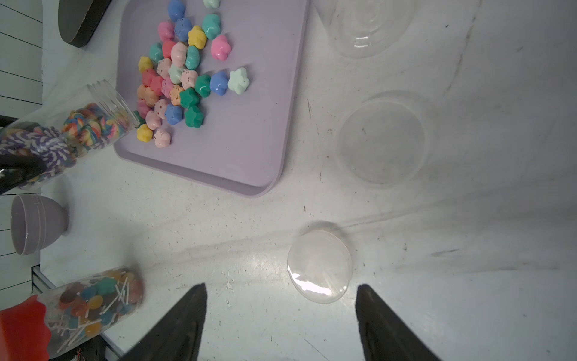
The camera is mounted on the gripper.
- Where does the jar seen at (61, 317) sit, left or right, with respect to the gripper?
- That's left.
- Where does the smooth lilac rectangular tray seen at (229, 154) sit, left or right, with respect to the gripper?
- That's left.
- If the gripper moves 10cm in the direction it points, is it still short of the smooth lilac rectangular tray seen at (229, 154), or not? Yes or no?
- yes
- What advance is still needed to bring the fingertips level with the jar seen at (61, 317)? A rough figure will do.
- Roughly 8cm ahead of the tips.
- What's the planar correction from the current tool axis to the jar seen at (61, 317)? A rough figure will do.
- Move 26cm left and 15cm down.
